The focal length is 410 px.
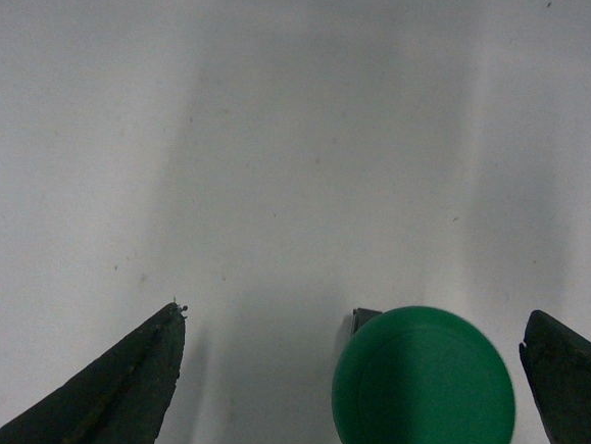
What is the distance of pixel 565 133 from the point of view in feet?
0.59

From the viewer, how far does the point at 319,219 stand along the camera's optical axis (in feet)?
0.57

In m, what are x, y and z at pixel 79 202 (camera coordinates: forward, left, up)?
(0.180, 0.093, 0.008)

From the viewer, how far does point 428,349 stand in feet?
0.27

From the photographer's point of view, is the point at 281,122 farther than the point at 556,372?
Yes

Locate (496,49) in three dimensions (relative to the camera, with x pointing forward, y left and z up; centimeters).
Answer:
(19.2, -9.7, 8.4)

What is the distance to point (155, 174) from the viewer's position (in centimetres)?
18.2

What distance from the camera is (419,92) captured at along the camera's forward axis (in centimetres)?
18.7

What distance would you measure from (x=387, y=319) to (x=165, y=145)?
138mm

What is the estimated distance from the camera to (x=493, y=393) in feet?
0.26

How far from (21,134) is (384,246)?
0.559 ft

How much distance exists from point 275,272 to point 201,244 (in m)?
0.03

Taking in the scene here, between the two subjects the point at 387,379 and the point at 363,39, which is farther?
the point at 363,39

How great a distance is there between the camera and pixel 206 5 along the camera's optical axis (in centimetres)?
20.4

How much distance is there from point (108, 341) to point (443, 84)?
184 millimetres

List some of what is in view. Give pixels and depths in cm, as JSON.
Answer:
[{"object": "green button", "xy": [422, 387], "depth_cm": 7.9}]

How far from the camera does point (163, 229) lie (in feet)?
0.57
